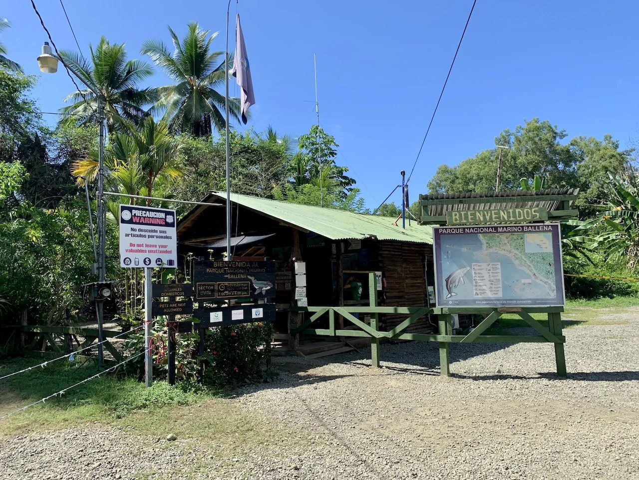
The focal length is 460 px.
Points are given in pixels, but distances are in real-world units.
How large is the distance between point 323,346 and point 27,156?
19148mm

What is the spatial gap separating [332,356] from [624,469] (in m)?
6.07

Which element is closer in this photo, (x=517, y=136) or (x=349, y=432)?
(x=349, y=432)

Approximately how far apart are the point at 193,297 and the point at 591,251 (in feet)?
71.8

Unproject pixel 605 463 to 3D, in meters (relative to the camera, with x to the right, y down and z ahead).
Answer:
(2.36, 1.84, 3.76)

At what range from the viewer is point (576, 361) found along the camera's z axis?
8062 mm

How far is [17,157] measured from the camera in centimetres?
2156

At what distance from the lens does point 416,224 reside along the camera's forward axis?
16297mm

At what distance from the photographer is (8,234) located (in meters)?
9.13

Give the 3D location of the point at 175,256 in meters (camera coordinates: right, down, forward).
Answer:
(-2.07, 0.24, 6.59)

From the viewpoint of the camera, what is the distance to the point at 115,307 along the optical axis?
16609 millimetres

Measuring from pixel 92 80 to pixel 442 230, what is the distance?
24.4 metres

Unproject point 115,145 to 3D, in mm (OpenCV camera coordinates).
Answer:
(-7032, -3262, 15727)

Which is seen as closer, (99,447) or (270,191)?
(99,447)

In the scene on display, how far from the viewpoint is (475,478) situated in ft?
11.7

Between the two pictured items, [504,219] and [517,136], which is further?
[517,136]

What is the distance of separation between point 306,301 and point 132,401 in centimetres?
421

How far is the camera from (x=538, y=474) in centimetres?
360

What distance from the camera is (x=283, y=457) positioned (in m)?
4.05

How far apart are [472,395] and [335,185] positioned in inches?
913

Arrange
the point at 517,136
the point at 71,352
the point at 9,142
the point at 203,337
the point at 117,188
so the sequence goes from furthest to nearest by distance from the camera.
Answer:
the point at 517,136 > the point at 9,142 > the point at 117,188 > the point at 71,352 > the point at 203,337

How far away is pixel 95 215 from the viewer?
12.2 meters

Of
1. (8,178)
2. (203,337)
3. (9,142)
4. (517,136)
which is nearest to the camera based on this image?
(203,337)
